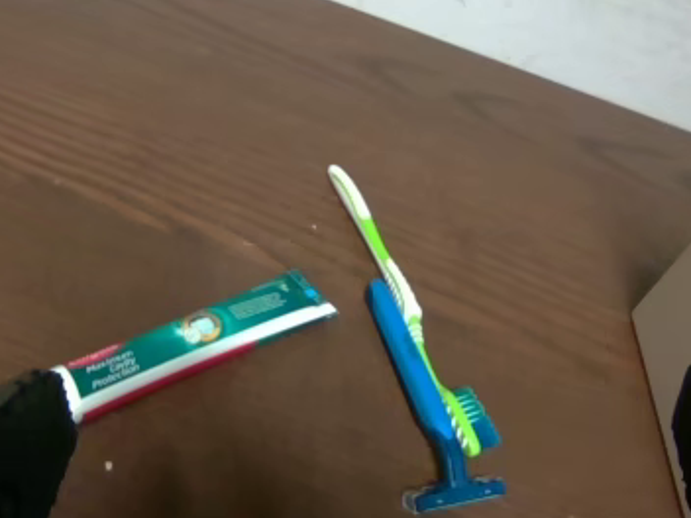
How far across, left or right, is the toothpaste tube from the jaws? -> Left: 8.0 centimeters
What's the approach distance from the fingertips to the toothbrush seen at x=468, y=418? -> Roughly 12.9 centimeters
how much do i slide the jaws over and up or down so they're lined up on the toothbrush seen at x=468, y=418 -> Right: 4.7 centimeters and down: 14.3 centimeters
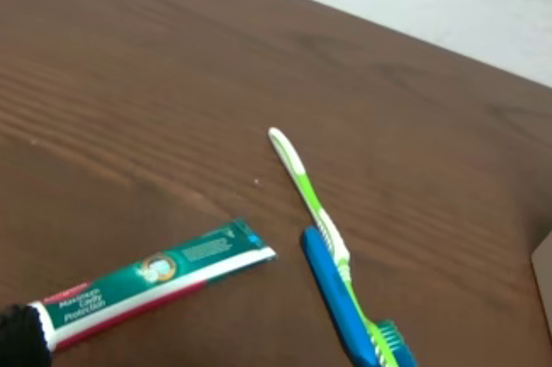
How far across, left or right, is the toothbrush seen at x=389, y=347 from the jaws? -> Right: 4.7 centimeters
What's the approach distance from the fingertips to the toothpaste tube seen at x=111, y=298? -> Roughly 11.3 centimeters
